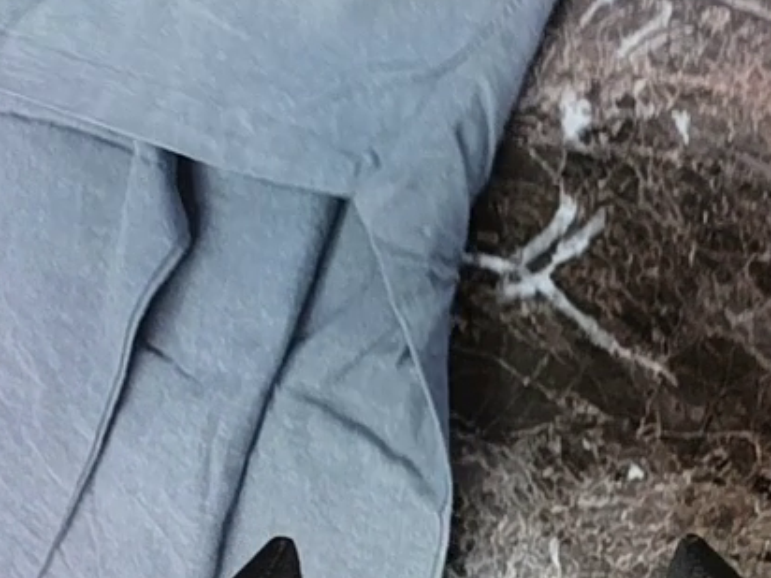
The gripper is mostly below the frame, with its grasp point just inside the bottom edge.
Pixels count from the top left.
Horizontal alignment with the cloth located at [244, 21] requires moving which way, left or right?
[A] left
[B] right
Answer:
[A]
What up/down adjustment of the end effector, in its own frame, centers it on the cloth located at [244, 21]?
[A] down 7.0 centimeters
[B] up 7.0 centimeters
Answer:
[B]
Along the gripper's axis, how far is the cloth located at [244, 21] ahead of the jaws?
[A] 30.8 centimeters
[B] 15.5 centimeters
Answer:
[B]
